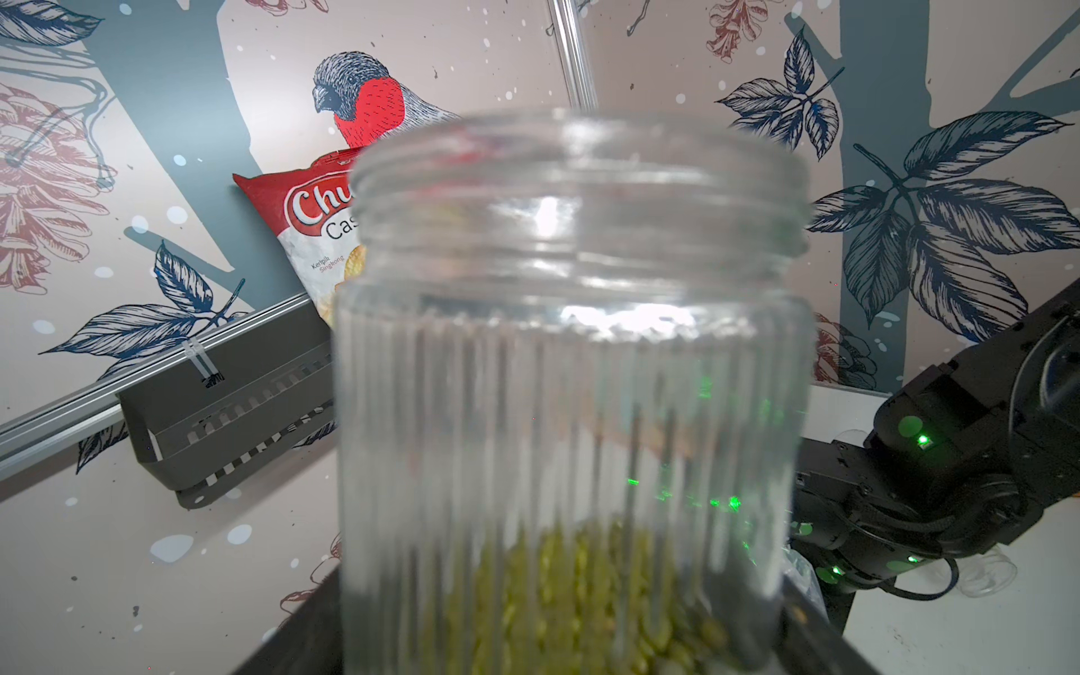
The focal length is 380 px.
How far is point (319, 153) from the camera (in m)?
0.502
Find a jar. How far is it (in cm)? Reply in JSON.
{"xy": [512, 528], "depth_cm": 6.3}
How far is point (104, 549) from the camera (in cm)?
39.5
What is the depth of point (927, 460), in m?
0.234
